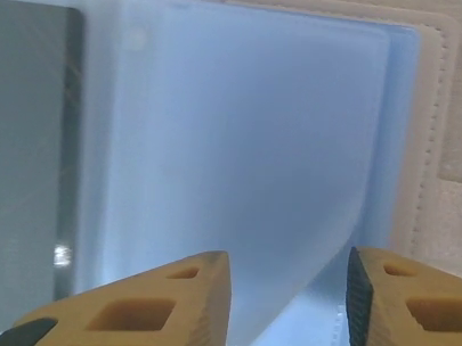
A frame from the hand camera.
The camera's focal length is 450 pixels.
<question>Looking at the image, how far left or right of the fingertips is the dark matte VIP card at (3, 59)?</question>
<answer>Left by 7.3 cm.</answer>
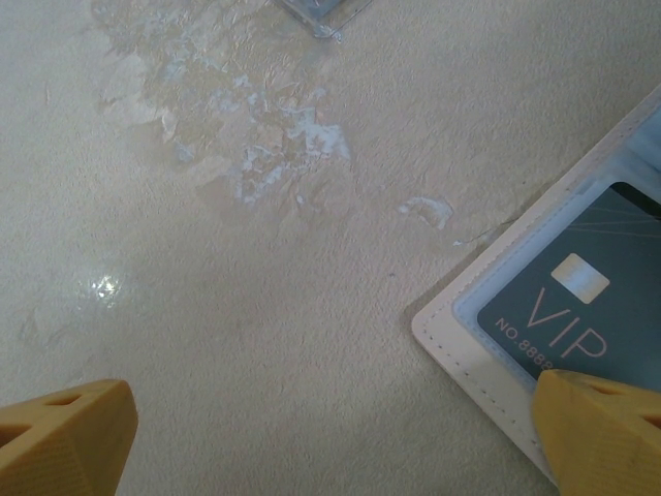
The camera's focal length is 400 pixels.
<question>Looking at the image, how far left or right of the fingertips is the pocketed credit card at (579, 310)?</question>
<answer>Right by 6.2 cm.</answer>
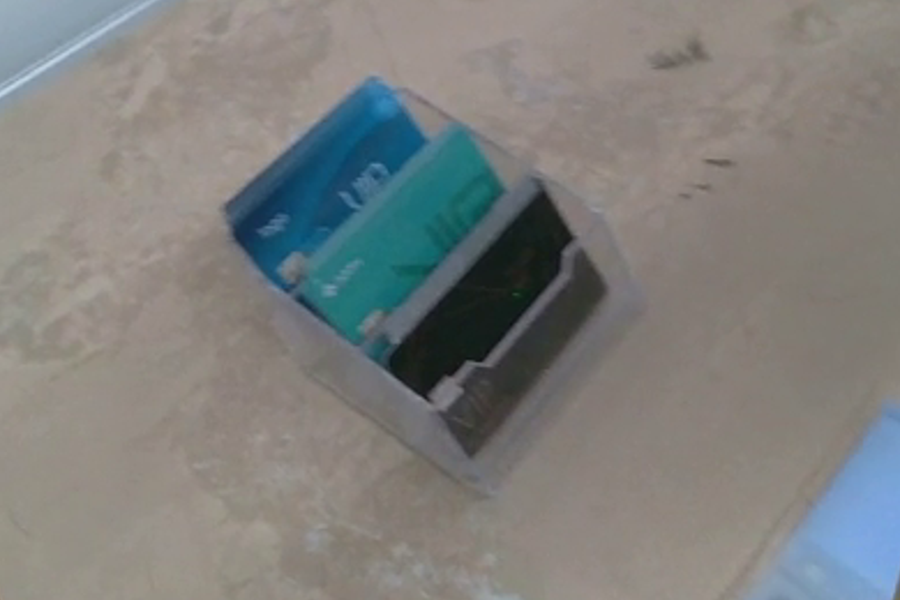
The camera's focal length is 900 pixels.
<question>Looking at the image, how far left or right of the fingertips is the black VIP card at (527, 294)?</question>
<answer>Right by 3.4 cm.</answer>
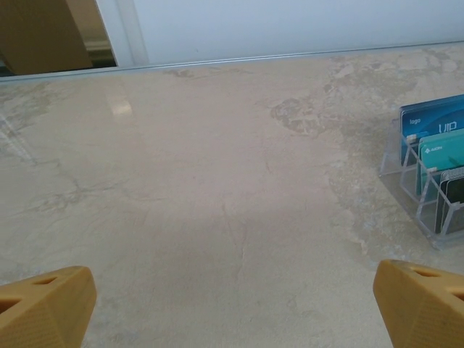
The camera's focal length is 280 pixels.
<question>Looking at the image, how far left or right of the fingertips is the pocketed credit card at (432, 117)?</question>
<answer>Right by 20.4 cm.</answer>
